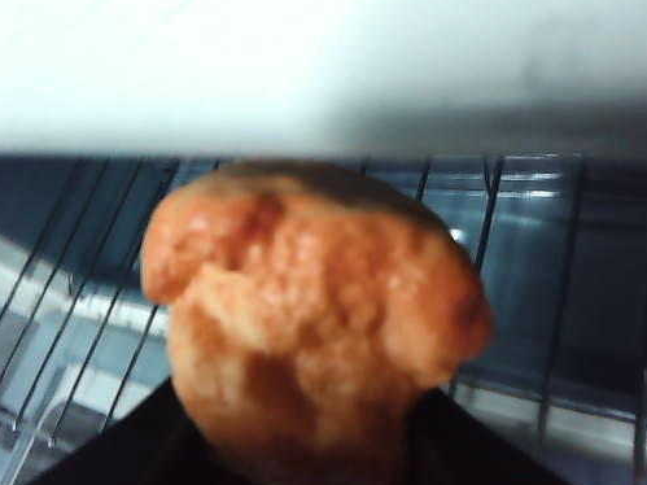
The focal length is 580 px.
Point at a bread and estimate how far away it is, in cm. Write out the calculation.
Pixel: (324, 296)
Endpoints: (148, 229), (419, 393)
Size in pixels = sqrt((419 - 148)^2 + (393 - 229)^2) = 317 px
Physical size ≈ 4.3 cm
Distance = focal length * physical size / size in pixels = 580 * 4.3 / 317 = 7.9 cm
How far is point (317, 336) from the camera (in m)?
0.073
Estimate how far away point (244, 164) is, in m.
0.090
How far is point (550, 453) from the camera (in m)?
0.201
